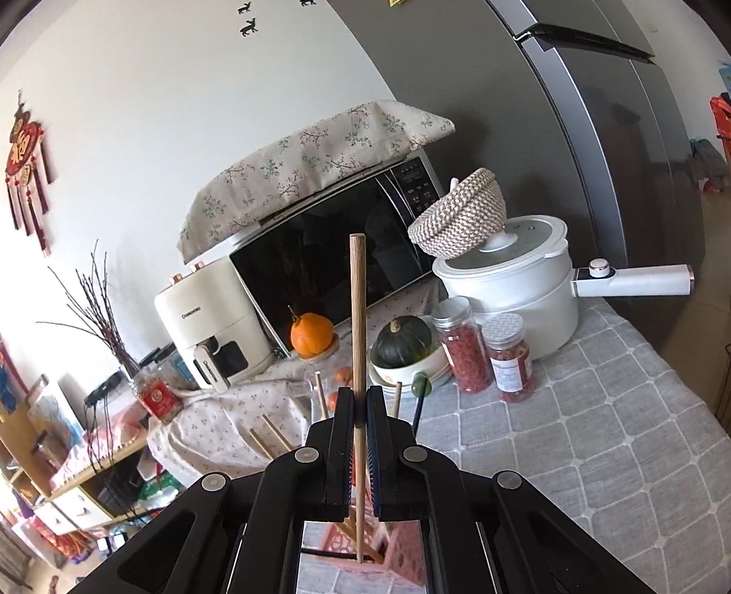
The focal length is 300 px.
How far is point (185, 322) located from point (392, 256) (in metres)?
0.483

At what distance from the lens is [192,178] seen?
0.767 metres

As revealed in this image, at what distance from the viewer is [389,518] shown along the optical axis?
6.3 cm

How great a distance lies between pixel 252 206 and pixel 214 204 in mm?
75

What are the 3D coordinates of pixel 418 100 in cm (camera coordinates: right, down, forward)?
(15.3, -56.7, 72.8)

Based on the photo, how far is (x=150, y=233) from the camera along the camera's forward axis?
76.4 centimetres

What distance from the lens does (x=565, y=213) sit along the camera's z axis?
1.634ft

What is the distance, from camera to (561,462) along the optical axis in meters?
0.254

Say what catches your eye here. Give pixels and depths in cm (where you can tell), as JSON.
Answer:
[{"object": "holder", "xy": [404, 557], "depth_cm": 19.5}, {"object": "orange", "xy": [311, 334], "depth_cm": 50.6}, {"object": "white pot", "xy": [512, 288], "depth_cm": 36.7}, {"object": "green squash", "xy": [404, 337], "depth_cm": 49.7}, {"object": "wooden chopstick", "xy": [358, 317]}]

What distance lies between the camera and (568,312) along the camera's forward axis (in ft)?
1.274

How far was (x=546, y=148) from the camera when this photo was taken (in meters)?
0.455

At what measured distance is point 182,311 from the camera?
1.931 feet

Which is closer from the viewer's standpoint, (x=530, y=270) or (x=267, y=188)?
(x=530, y=270)

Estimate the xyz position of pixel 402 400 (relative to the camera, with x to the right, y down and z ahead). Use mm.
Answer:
(64, 179, 500)

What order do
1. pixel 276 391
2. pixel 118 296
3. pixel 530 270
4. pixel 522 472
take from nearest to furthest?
pixel 522 472 → pixel 530 270 → pixel 276 391 → pixel 118 296

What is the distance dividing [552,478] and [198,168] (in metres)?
1.071

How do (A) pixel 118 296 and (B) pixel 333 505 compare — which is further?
(A) pixel 118 296

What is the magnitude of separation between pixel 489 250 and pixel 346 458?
0.425 meters
